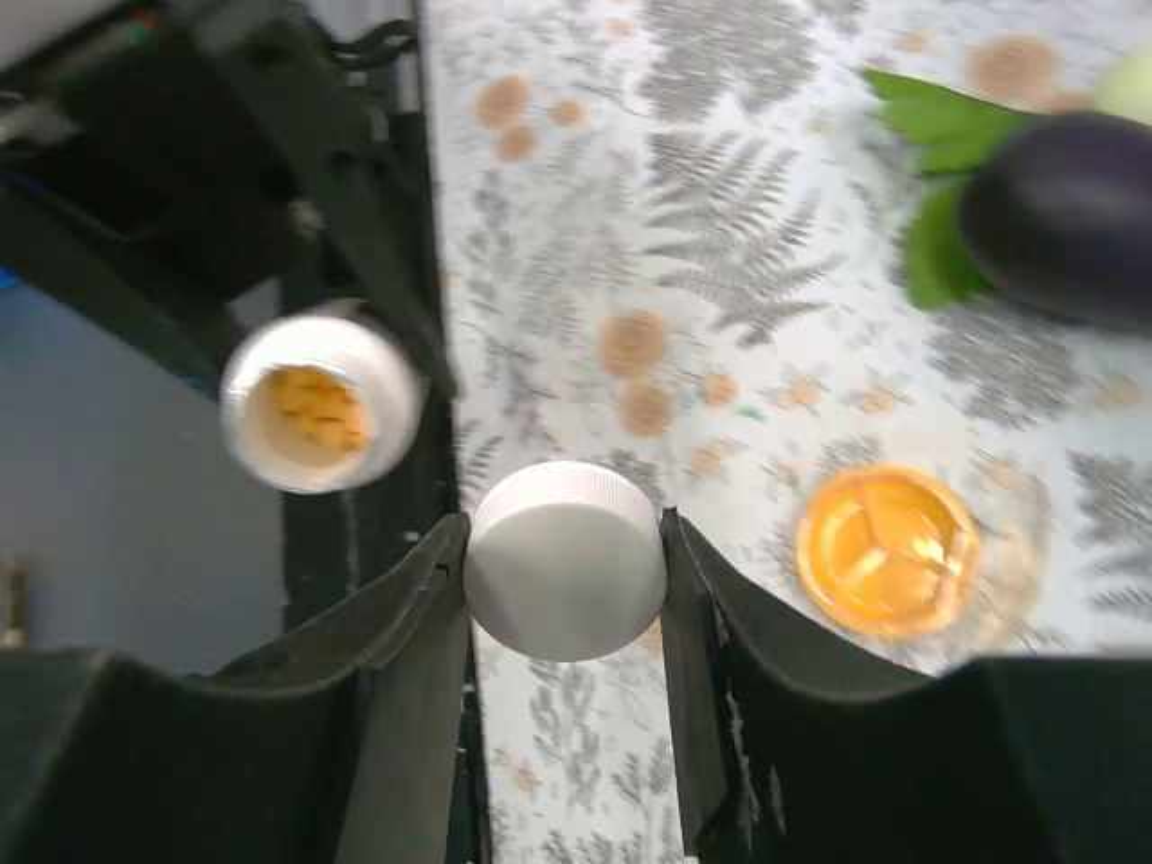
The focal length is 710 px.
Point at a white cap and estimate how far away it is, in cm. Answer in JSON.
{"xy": [566, 575], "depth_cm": 13.6}
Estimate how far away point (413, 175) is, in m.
0.495
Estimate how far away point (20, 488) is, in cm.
56.8
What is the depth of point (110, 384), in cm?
55.9
